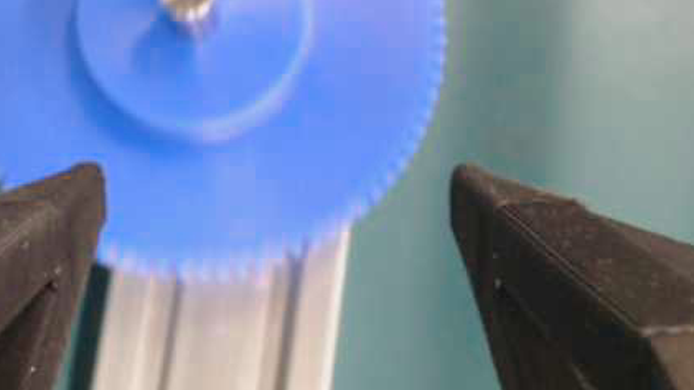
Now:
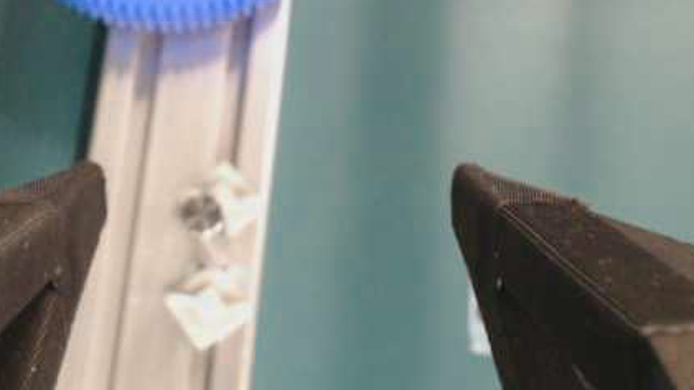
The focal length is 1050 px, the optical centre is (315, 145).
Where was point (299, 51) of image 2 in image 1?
[362, 251]
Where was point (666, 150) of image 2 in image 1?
out of view
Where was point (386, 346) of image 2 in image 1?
out of view
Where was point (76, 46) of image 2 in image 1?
hidden
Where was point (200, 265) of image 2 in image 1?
out of view
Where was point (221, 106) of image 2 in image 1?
[260, 363]
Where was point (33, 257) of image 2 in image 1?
on the gripper
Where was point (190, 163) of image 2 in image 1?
out of view
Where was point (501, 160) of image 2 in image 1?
out of view
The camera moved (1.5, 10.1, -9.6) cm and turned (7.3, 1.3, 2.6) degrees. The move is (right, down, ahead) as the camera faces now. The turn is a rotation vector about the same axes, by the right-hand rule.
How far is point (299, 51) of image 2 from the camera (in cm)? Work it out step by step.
Match in image 1: (362, 251)
Lens distortion: small
Without the rotation = (362, 251) rotated by (-7.3, -1.3, -2.6) degrees = (347, 387)
Shift in y = 387 − 51 = 336 px
Pixels from centre = 387 − 145 = 242 px
Depth = (focal length × move down − pixels from centre × move ahead) ÷ shift = (1050 × 10.1 − 242 × (-9.6)) ÷ 336 = (10605 − (-2323.2)) ÷ 336 = 12928.2 ÷ 336 = 38.5 cm
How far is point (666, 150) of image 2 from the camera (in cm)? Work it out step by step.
Match in image 1: out of view, so can't triangulate
Estimated depth ≈ 38.0 cm
